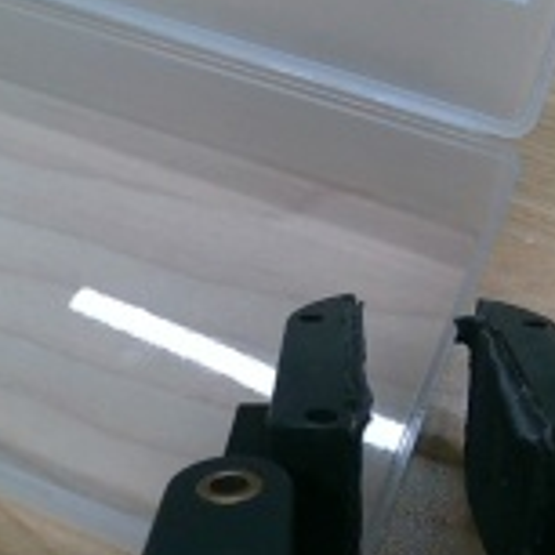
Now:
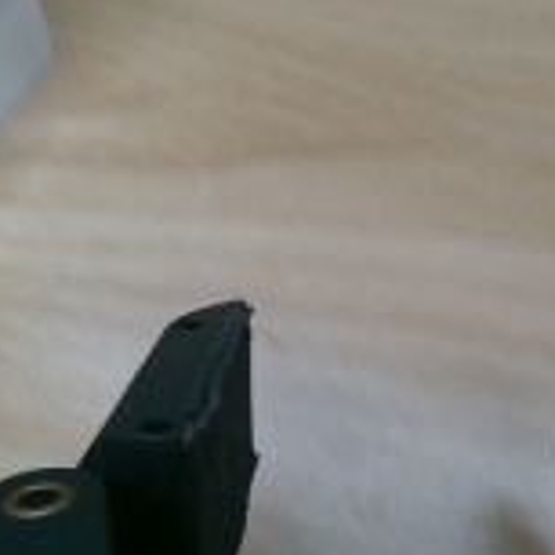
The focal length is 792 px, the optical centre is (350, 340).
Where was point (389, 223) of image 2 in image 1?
out of view
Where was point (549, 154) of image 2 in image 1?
out of view
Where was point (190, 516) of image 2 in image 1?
on the gripper
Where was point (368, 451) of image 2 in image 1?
out of view
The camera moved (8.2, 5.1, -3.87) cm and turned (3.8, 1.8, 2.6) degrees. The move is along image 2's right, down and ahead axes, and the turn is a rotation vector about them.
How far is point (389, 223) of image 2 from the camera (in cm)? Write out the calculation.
Match in image 1: out of view, so can't triangulate
Depth by eye ≈ 14.9 cm
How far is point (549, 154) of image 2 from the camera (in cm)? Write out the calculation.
Match in image 1: out of view, so can't triangulate
Depth by eye ≈ 16.1 cm
